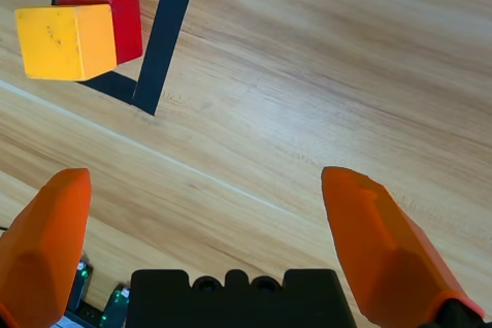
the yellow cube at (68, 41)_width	0.05 m
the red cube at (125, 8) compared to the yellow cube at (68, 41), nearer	the yellow cube
